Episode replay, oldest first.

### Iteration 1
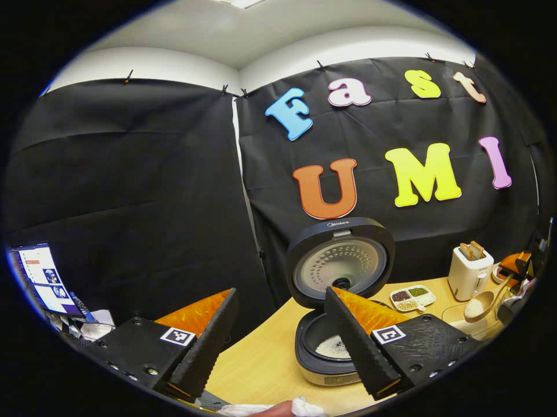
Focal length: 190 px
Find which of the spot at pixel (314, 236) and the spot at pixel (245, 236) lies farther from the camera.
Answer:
the spot at pixel (245, 236)
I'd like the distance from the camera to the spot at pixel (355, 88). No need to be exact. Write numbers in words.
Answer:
twenty-eight inches
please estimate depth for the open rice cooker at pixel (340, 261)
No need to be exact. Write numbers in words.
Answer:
thirteen inches

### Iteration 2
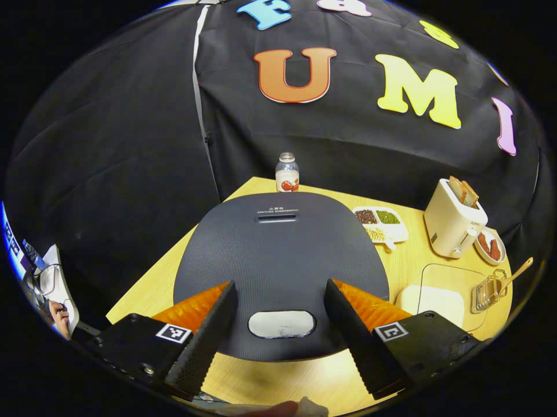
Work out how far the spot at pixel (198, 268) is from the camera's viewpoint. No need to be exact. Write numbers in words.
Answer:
six inches
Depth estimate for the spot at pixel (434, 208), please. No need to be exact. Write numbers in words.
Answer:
fifteen inches
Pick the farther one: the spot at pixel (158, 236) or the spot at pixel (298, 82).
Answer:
the spot at pixel (158, 236)
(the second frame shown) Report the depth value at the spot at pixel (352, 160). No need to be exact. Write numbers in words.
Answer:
twenty-three inches
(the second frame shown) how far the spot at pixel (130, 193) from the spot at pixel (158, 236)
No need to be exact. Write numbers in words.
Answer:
eleven inches
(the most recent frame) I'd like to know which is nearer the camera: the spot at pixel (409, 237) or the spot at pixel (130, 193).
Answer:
the spot at pixel (409, 237)
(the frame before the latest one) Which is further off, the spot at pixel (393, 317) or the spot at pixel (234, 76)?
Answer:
the spot at pixel (234, 76)
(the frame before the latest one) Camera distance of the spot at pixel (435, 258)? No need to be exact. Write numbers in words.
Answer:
twenty-two inches
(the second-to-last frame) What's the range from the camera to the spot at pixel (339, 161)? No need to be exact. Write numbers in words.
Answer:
thirty-two inches
